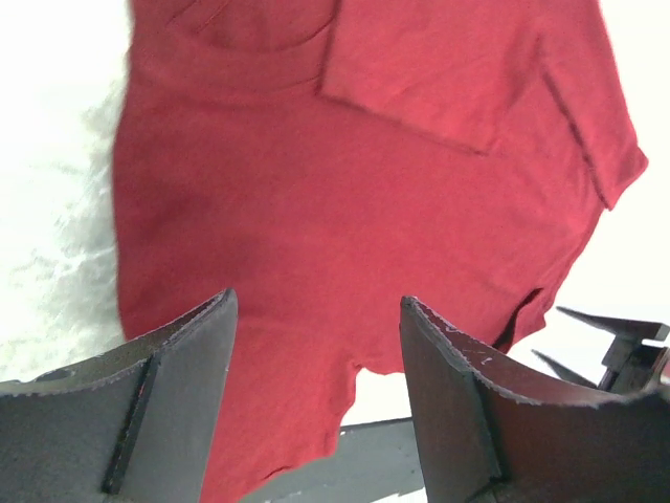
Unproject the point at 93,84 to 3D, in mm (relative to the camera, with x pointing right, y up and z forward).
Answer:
(-98, 69, 165)

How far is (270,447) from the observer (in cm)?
32.6

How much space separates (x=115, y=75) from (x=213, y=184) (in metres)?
0.065

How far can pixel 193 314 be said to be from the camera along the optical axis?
0.117 m

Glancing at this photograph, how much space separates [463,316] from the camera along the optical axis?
451 millimetres

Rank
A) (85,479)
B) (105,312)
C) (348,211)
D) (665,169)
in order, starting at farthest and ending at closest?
(665,169) → (348,211) → (105,312) → (85,479)

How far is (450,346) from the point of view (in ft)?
0.313

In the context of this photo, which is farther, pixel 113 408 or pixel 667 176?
pixel 667 176

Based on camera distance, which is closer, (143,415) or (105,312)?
(143,415)

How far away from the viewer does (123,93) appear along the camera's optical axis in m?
0.172

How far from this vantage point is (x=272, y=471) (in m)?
0.339

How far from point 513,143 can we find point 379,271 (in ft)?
0.581

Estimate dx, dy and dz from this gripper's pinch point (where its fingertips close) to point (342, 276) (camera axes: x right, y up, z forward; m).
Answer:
(0.013, 0.002, 0.152)

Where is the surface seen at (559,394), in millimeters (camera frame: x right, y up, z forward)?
(35, -22, 63)

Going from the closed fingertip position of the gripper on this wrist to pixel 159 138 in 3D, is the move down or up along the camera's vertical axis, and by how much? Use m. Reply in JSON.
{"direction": "up", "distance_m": 0.071}

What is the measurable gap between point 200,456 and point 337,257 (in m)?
0.191

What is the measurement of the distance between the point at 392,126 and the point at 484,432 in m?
0.235

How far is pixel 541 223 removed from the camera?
47.6cm

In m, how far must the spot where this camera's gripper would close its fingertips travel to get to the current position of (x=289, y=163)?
0.113

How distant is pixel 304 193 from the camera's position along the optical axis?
251 millimetres

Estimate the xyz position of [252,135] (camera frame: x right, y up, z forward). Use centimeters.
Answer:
(-4.2, 6.2, 21.5)

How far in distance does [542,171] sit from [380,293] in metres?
0.234

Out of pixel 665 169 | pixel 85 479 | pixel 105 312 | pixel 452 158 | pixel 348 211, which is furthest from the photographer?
pixel 665 169

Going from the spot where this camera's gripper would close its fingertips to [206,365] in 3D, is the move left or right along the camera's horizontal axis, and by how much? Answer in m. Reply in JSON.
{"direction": "left", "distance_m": 0.030}

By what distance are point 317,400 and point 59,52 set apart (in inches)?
11.45

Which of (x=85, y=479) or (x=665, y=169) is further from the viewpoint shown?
(x=665, y=169)

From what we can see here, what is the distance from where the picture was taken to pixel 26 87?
0.501 ft
